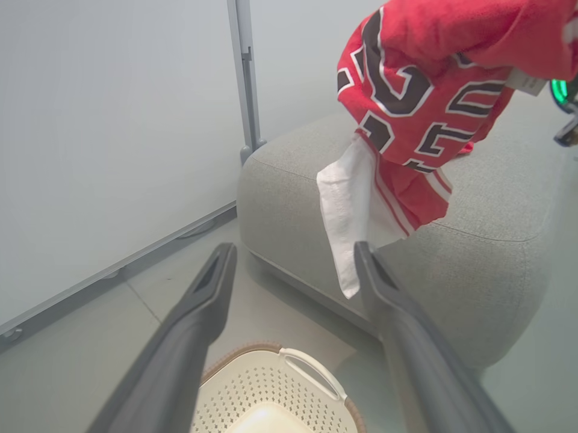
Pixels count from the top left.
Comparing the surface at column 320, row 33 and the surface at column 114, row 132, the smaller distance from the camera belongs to the surface at column 114, row 132.
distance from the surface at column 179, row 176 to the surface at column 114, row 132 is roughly 19.0 centimetres
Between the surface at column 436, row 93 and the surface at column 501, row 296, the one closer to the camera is the surface at column 436, row 93.
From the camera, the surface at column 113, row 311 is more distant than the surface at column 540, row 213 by 30.2 centimetres.
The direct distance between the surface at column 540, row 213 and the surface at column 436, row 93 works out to 34.1 centimetres.
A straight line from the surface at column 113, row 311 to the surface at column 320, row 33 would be 98.2 centimetres long.
